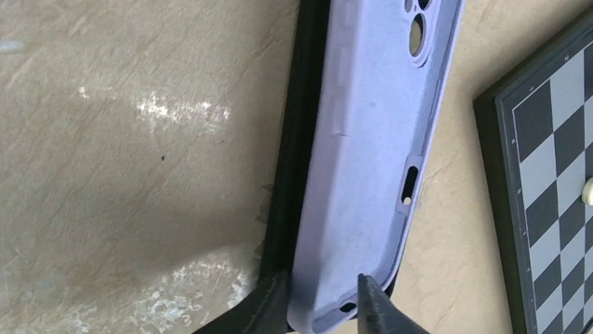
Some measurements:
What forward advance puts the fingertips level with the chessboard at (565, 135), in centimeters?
12.4
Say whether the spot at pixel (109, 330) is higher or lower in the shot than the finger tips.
lower
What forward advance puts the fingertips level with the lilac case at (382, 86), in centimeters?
5.3
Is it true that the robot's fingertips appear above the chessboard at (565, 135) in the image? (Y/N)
N
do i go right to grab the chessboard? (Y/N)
Y
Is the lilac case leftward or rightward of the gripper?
right
